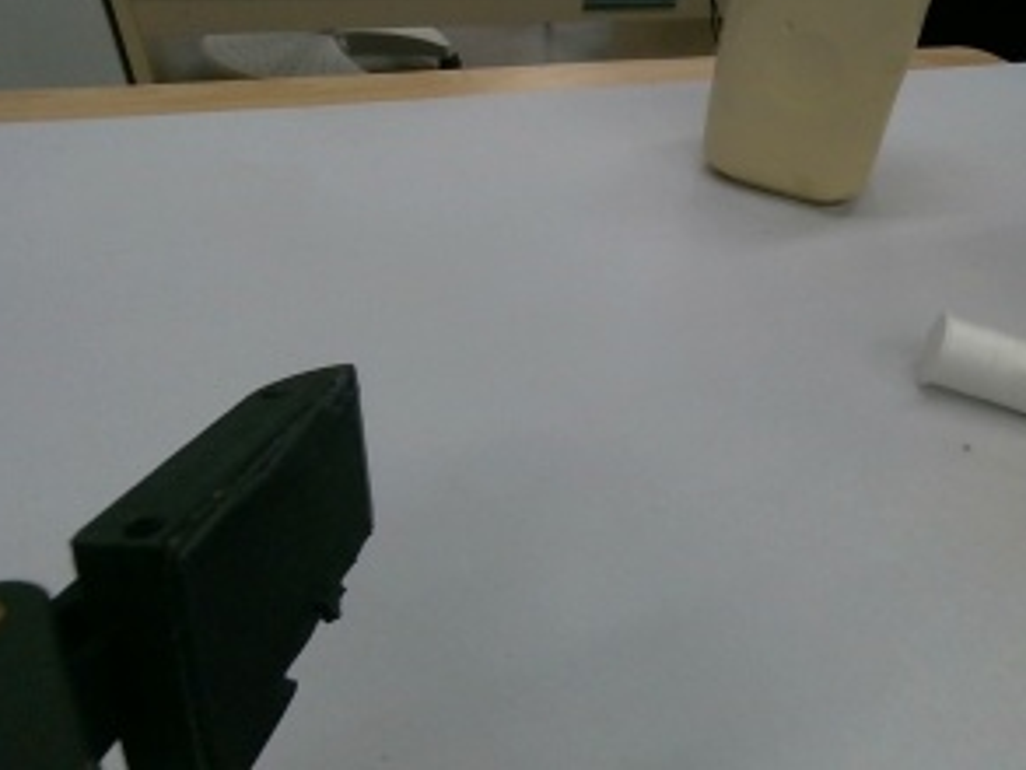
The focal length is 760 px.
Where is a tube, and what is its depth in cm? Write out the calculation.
Location: (992, 362)
Edges: (981, 399), (1002, 332)
Size in the image = sqrt((1002 - 981)^2 + (399 - 332)^2) = 70 px
Real size: about 2.4 cm
Depth = focal length * real size / size in the image = 760 * 2.4 / 70 = 26.1 cm
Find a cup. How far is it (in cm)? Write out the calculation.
Location: (817, 54)
Edges: (718, 42), (904, 76)
Size in the image = sqrt((904 - 718)^2 + (76 - 42)^2) = 189 px
Real size: about 8.2 cm
Depth = focal length * real size / size in the image = 760 * 8.2 / 189 = 33.0 cm
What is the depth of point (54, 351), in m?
0.24
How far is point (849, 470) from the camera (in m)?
0.23
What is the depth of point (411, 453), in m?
0.22
